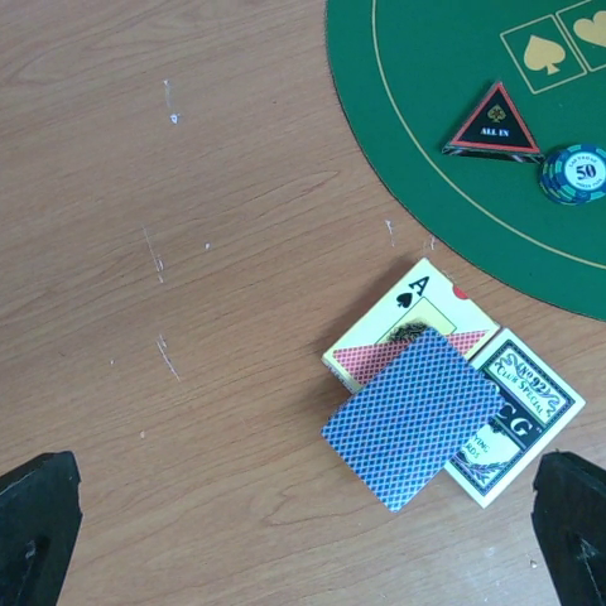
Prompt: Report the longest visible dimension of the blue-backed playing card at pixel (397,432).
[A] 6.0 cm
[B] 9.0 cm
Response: [B] 9.0 cm

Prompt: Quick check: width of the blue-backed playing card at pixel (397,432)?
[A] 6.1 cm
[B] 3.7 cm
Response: [A] 6.1 cm

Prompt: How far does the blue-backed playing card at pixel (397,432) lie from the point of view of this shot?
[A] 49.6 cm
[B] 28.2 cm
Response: [B] 28.2 cm

